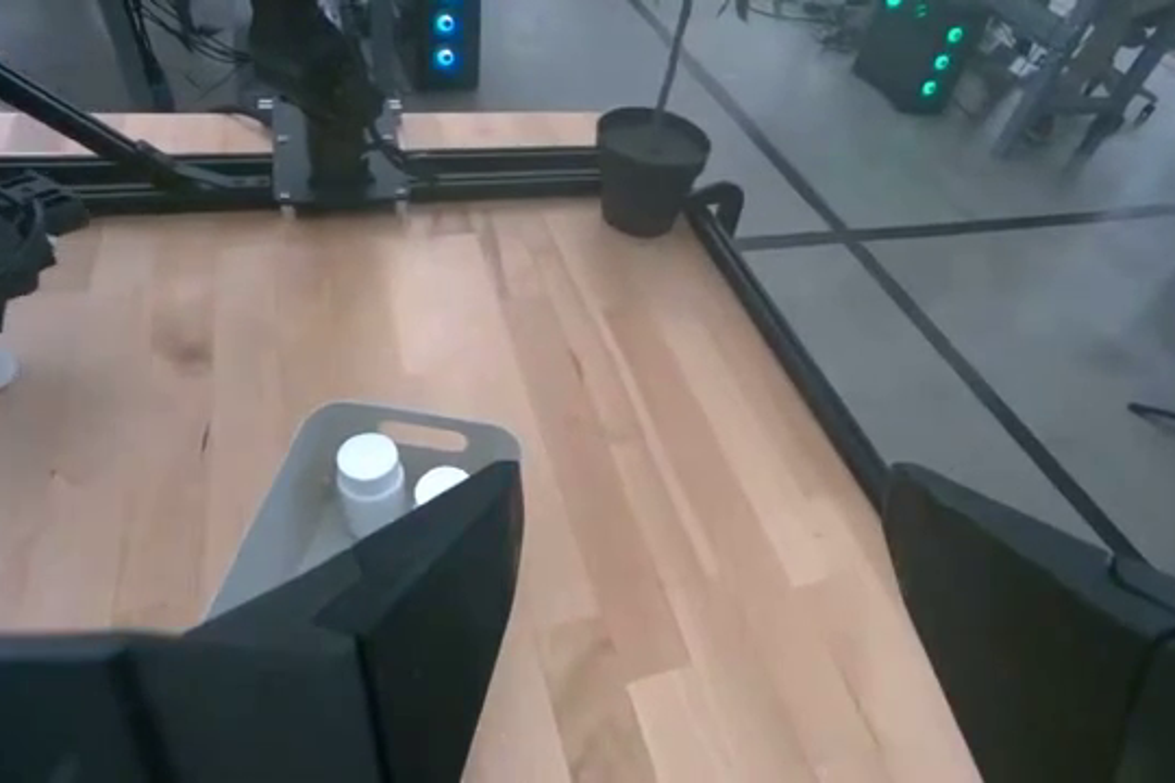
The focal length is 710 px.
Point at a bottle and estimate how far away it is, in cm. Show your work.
Pixel: (373, 499)
Edges: (338, 489), (402, 479)
Apparent span = sqrt((402 - 338)^2 + (489 - 479)^2) = 65 px
Real span: about 3.8 cm
Depth = focal length * real span / apparent span = 710 * 3.8 / 65 = 41.5 cm
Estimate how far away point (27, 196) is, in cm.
45.5
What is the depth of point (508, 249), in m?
0.72
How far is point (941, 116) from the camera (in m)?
3.43
